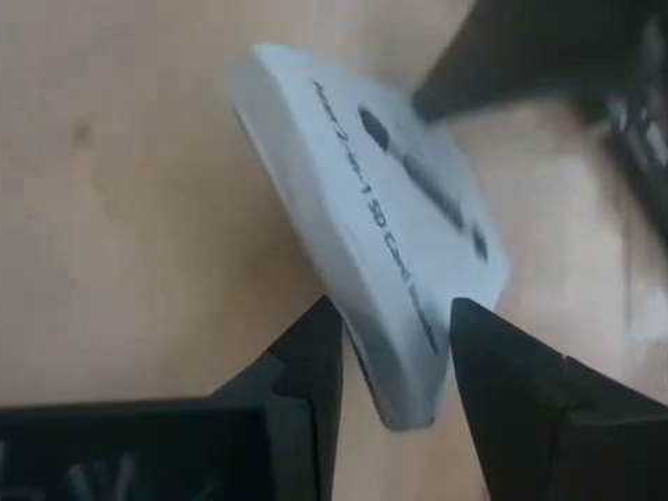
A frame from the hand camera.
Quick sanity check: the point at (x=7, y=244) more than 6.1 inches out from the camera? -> no
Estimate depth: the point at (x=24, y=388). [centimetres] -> 8.6 centimetres
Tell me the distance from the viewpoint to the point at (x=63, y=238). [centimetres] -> 9.5 centimetres
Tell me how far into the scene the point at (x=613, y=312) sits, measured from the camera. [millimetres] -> 320 millimetres
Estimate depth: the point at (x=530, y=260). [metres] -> 0.244 metres
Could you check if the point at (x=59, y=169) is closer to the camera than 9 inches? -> yes
